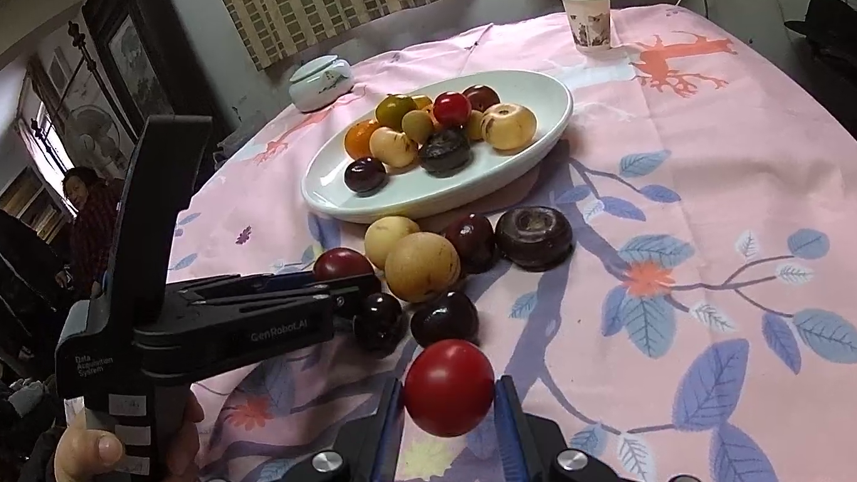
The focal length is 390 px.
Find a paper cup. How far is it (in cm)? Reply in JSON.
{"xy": [587, 10], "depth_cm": 39.1}
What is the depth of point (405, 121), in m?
0.308
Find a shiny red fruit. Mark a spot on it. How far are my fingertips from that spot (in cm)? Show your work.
Where the fingertips would meet: at (454, 397), depth ≈ 12.9 cm
Shiny red fruit: at (451, 380), depth ≈ 11.6 cm
Forward = object depth - fingertip depth = 11.6 - 12.9 = -1.3 cm
Right of the fingertips ≈ -0.1 cm
Down from the fingertips ≈ -0.9 cm
Total distance = √(forward² + right² + down²) = √((-1.3)² + (-0.1)² + (-0.9)²) = 1.6 cm
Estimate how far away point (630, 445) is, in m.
0.131
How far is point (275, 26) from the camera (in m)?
1.060
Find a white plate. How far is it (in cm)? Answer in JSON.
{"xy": [430, 199], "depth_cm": 24.0}
